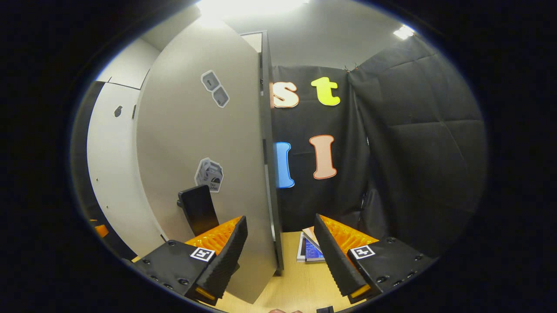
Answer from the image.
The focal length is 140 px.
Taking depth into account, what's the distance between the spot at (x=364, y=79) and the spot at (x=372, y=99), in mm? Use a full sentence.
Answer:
As the crow flies, the spot at (x=364, y=79) to the spot at (x=372, y=99) is 190 mm.
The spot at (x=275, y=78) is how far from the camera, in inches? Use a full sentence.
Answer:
In this image, the depth of the spot at (x=275, y=78) is roughly 32.1 in.
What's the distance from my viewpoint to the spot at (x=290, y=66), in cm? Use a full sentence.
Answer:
The spot at (x=290, y=66) has a depth from the camera of 83.0 cm.
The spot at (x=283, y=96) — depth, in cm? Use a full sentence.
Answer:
The distance from the camera to the spot at (x=283, y=96) is 80.2 cm.
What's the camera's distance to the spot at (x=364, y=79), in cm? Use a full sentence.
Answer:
The distance between the lens and the spot at (x=364, y=79) is 64.4 cm.
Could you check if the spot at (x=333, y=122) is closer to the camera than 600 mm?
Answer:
No.
